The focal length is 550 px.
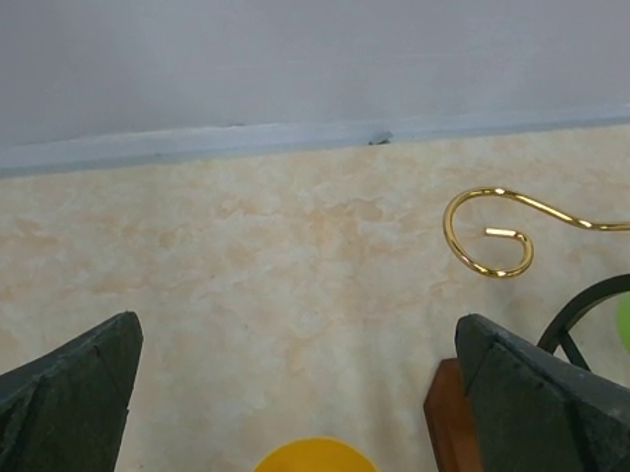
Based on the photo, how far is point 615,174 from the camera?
0.602 metres

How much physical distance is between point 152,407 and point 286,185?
9.84 inches

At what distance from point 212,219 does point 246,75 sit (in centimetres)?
14.2

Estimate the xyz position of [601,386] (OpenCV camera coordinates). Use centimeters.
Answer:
(5.0, 2.6, 9.5)

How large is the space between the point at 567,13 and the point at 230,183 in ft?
1.180

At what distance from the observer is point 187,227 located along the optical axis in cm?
52.7

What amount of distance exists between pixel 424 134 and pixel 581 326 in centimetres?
25.7

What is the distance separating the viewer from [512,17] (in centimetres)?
51.8

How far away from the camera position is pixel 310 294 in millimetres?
506

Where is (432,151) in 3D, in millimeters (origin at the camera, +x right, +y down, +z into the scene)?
(127, -91, 597)

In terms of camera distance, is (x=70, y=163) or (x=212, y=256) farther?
(x=70, y=163)

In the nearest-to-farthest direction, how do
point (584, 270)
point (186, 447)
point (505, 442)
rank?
point (505, 442) → point (186, 447) → point (584, 270)

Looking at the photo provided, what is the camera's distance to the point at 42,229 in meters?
0.514

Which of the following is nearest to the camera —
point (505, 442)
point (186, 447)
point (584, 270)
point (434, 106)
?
point (505, 442)

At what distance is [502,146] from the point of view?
0.607m

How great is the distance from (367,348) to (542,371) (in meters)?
0.391

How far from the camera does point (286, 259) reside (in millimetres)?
520

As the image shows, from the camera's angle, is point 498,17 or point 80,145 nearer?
point 498,17

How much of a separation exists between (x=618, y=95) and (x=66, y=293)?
0.629 meters

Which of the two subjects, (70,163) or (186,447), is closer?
(186,447)

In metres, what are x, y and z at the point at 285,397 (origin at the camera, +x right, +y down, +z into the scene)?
(-0.026, 0.138, 0.458)

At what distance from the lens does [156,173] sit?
1.819 ft

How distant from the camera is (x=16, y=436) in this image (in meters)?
0.083
